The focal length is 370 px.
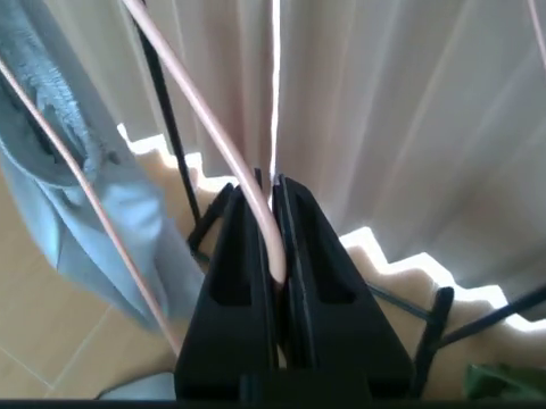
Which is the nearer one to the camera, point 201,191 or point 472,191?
point 472,191

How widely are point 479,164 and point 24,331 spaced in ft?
4.054

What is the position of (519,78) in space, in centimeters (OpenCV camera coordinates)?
(37.2, -19.1, 59.2)

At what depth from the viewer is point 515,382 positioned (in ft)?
1.805

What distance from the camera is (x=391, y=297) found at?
3.490ft

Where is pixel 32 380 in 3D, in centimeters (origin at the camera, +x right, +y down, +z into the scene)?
(-66.0, 48.3, 95.7)

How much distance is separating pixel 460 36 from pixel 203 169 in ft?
2.609

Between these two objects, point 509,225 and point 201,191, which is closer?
point 509,225

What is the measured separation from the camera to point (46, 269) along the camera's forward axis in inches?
43.80

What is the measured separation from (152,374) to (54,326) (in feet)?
1.084

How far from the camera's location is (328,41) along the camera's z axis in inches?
24.78

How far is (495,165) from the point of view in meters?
0.742

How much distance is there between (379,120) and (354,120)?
6.2cm

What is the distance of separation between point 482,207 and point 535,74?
1.139 ft

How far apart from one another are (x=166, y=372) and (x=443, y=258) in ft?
2.708

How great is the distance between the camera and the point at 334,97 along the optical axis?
0.753m

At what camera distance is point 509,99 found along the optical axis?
0.625m

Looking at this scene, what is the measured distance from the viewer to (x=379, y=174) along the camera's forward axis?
0.848m

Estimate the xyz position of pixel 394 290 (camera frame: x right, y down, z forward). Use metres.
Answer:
(0.340, 0.244, 1.083)

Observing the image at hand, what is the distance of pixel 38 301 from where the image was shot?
3.462ft

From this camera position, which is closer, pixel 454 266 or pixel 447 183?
pixel 447 183
